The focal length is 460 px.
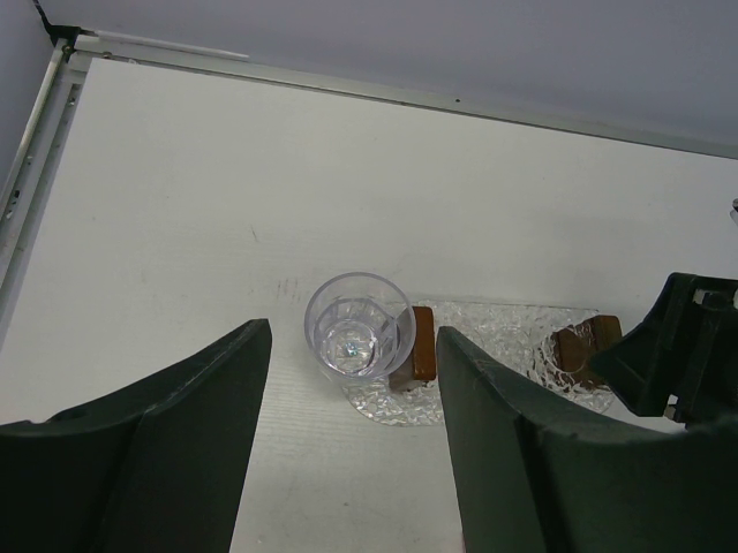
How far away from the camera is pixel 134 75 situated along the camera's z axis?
484 mm

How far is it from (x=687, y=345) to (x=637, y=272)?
10.06 inches

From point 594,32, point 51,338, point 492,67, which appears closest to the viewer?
point 51,338

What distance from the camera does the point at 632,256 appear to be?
1.709 feet

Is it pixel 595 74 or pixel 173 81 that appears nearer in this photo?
pixel 173 81

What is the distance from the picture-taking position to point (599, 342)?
388 millimetres

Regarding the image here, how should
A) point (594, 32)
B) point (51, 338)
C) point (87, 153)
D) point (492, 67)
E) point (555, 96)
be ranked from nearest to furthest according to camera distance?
point (51, 338)
point (87, 153)
point (594, 32)
point (492, 67)
point (555, 96)

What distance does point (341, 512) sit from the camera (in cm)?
37.4

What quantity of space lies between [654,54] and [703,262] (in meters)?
0.248

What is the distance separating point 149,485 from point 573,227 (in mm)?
534

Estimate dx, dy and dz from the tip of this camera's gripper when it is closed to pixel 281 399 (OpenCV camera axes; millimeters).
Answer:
(-69, 86, 248)

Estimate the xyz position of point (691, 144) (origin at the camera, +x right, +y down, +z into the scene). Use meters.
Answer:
(0.443, -0.187, 0.611)

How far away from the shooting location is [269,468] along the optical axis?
1.235 feet

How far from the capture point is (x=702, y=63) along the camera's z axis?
0.516 m

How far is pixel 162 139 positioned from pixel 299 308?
0.750 feet

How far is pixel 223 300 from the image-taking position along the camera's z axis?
1.372 ft

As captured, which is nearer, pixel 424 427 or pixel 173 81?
pixel 424 427

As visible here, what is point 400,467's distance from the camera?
395 millimetres

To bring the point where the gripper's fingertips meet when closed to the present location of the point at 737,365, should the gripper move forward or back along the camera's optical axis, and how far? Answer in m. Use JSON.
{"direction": "forward", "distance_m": 0.116}

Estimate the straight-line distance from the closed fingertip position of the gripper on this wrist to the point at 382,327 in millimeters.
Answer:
262

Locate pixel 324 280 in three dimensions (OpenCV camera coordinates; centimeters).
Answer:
(-4.1, -0.1, 44.3)

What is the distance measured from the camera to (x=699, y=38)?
48.6 cm

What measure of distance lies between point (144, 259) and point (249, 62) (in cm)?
26.7

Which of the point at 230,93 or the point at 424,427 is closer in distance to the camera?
the point at 424,427

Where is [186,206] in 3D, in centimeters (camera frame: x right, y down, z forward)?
(-17.7, -7.3, 44.3)

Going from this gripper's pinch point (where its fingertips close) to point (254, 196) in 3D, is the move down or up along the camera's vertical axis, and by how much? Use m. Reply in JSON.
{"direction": "up", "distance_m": 0.104}
